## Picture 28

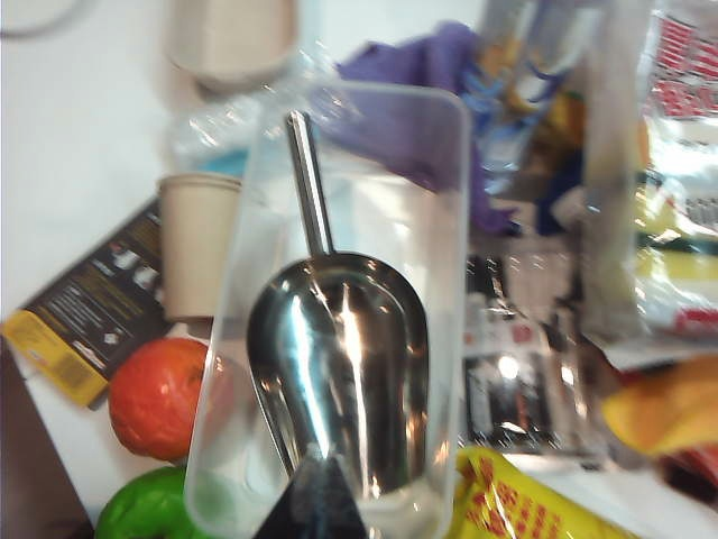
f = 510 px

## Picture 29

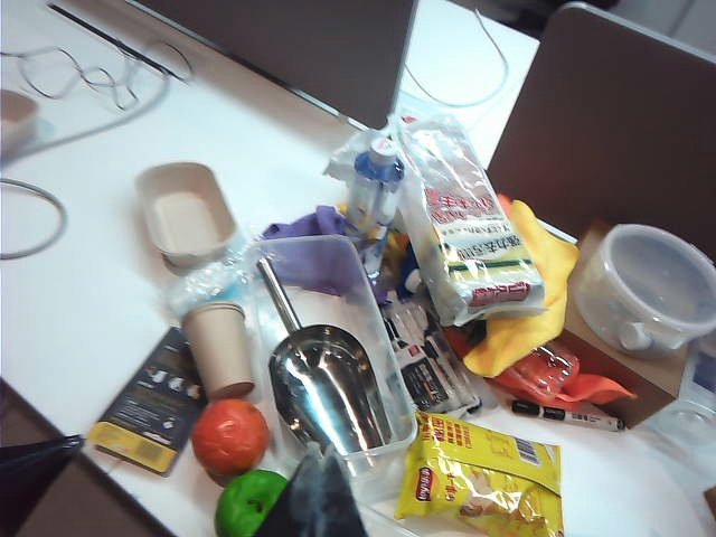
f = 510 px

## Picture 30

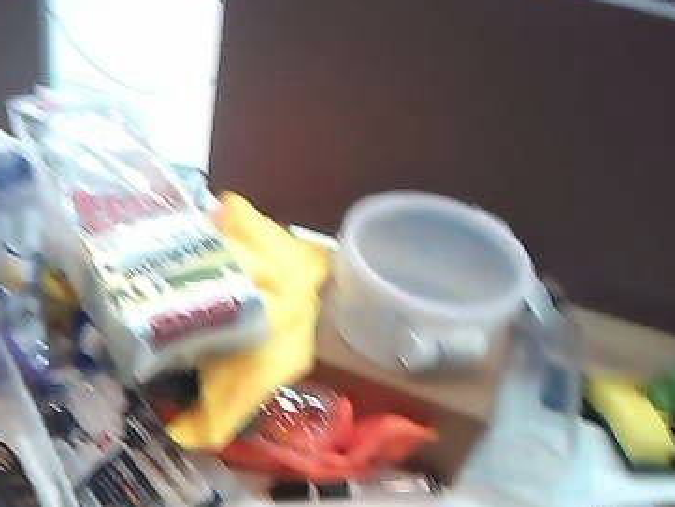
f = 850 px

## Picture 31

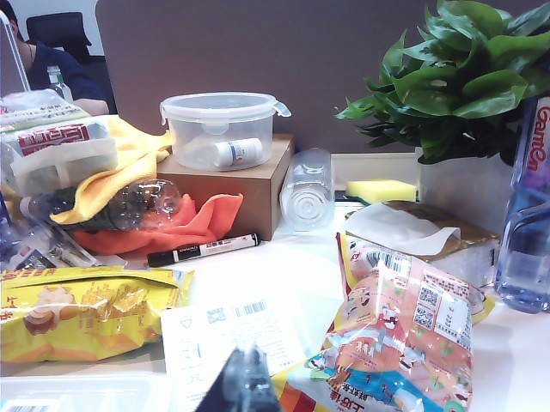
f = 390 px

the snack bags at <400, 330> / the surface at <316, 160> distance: 41.8 cm
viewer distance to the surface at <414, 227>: 41.2 cm
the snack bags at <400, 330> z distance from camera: 25.2 cm
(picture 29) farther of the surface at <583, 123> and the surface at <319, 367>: The surface at <583, 123>
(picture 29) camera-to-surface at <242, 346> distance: 58.8 cm
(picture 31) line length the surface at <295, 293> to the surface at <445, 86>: 25.0 cm
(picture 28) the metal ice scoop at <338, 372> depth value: 34.3 cm
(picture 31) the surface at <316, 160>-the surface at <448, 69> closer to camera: The surface at <448, 69>
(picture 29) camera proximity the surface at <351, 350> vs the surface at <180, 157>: The surface at <351, 350>
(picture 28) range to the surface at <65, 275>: 39.2 cm
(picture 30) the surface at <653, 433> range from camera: 78.7 cm
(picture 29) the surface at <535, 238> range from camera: 66.5 cm
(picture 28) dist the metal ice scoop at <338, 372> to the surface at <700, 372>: 21.1 cm
